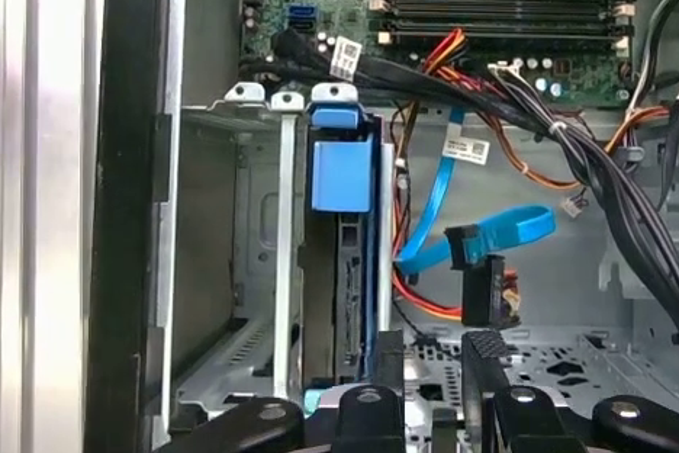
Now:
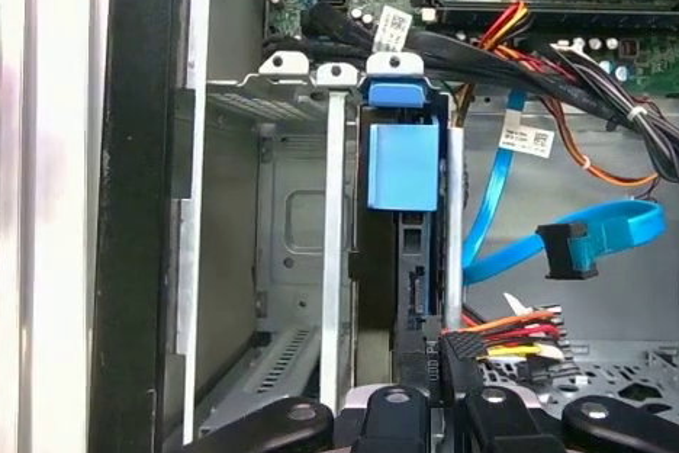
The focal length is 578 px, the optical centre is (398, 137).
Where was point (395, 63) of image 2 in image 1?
[334, 91]
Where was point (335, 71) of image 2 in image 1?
[286, 99]
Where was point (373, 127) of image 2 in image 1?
[317, 144]
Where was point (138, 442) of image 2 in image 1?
[125, 396]
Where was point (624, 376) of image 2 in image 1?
[556, 356]
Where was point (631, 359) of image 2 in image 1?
[568, 342]
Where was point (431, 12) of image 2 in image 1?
[386, 36]
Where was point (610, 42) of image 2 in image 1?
[545, 62]
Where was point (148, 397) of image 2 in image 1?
[134, 360]
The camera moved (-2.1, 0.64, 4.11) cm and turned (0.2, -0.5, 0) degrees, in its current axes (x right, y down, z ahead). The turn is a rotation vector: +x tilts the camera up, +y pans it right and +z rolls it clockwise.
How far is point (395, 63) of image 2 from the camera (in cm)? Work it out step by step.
Match in image 1: (334, 91)
Lens distortion: small
With the camera's turn undone = (334, 91) rotated by (-0.2, 0.5, 0) degrees = (339, 93)
Shift in x = 339 - 395 = -56 px
Pixels from centre = 339 - 398 = -59 px
Depth = (focal length * move right - pixels from centre * move ahead) / shift = (578 * (-2.1) - (-59) * 4.11) / (-56) = (-1213.8 - (-242.49)) / (-56) = -971.31 / (-56) = 17.3 cm
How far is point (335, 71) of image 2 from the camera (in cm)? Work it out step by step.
Match in image 1: (286, 99)
Lens distortion: small
With the camera's turn undone = (286, 99) rotated by (-0.2, 0.5, 0) degrees = (291, 101)
Shift in x = 291 - 335 = -44 px
Pixels from centre = 291 - 398 = -107 px
Depth = (focal length * move right - pixels from centre * move ahead) / shift = (578 * (-2.1) - (-107) * 4.11) / (-44) = (-1213.8 - (-439.77)) / (-44) = -774.03 / (-44) = 17.6 cm
